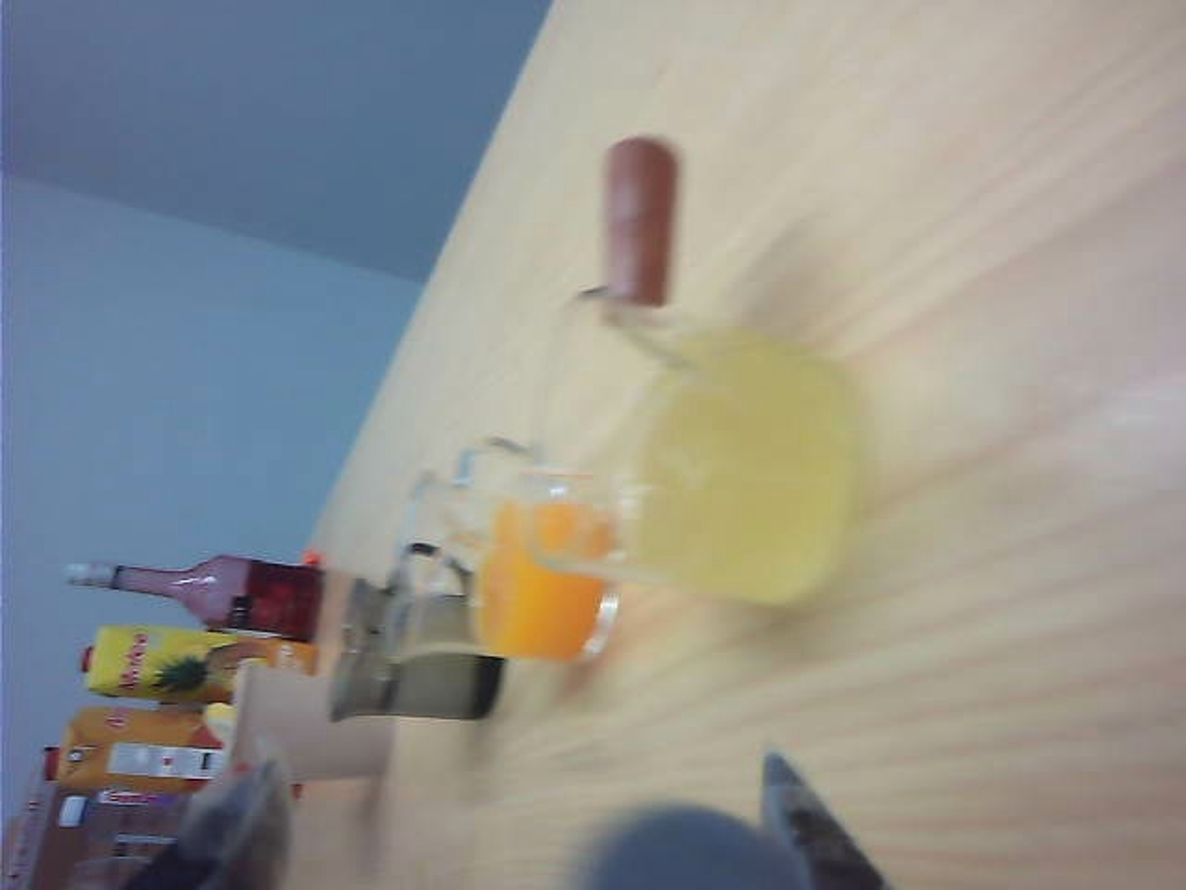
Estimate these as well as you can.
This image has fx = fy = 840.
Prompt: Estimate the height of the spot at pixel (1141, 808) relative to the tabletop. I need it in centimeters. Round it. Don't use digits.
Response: Zero centimetres

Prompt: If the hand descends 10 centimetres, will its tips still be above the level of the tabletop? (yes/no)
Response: No

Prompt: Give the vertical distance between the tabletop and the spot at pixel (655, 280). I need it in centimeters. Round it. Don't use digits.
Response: Four centimetres

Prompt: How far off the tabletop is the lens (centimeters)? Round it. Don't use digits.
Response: Eleven centimetres

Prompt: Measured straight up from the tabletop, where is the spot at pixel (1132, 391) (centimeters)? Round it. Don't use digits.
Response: Zero centimetres

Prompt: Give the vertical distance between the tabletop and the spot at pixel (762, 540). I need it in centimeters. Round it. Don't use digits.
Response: Two centimetres

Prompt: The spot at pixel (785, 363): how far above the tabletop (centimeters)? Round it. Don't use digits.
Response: Two centimetres

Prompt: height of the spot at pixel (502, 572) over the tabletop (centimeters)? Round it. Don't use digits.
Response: Four centimetres

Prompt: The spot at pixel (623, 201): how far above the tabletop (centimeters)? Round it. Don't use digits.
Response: Four centimetres

